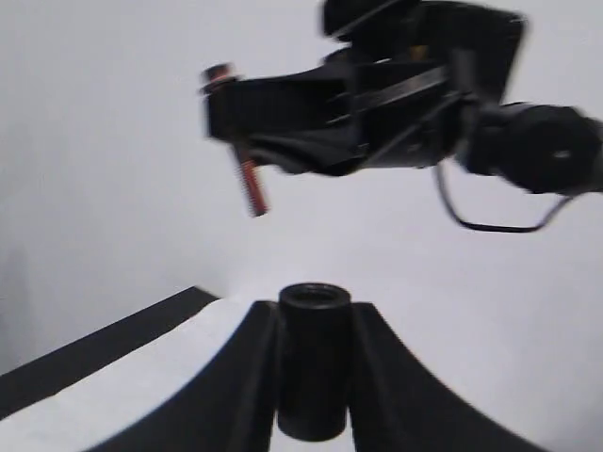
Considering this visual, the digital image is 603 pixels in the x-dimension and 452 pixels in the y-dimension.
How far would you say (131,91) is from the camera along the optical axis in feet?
2.46

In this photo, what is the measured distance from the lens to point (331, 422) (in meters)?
0.10

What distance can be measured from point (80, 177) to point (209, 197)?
286 millimetres

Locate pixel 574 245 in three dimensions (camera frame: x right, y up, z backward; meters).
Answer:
(0.292, -0.043, -0.504)

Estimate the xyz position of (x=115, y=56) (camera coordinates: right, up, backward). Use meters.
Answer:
(-0.301, 0.241, -0.754)

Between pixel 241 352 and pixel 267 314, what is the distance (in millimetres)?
18

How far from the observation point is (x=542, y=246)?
518 mm

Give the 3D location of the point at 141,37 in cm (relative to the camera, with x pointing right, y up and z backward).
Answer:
(-24.8, 26.1, -72.5)

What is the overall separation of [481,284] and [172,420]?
53.8cm

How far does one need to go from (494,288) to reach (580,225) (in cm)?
11.4

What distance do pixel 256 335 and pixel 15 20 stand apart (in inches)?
38.56

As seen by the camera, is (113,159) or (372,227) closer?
(372,227)

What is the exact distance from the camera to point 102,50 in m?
0.77

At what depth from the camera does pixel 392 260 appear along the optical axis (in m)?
0.59

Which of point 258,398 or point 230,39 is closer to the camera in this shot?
point 258,398

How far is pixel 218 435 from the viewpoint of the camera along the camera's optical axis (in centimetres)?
6.3

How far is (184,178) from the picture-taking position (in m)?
0.73

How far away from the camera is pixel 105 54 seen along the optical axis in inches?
30.06

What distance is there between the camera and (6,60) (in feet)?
2.88

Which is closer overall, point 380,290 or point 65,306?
point 380,290

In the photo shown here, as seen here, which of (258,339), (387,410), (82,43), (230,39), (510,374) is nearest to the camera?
(387,410)

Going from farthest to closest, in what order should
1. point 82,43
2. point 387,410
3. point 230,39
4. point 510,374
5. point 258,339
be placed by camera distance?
point 82,43, point 230,39, point 510,374, point 258,339, point 387,410
